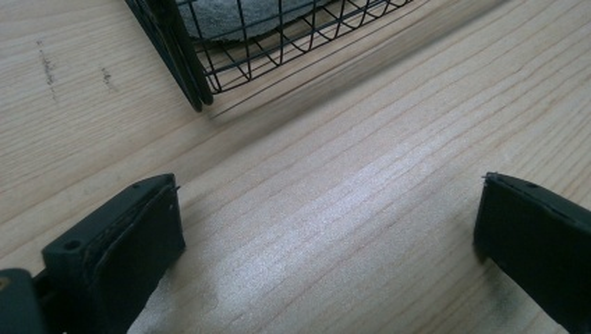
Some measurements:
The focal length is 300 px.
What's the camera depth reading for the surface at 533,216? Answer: 69 mm.
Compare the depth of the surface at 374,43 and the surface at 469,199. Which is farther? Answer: The surface at 374,43.
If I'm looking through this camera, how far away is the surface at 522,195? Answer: 72 mm.
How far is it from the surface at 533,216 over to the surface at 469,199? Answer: 40 mm.
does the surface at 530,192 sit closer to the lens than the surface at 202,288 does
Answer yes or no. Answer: Yes.
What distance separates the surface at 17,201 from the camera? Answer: 109 mm.
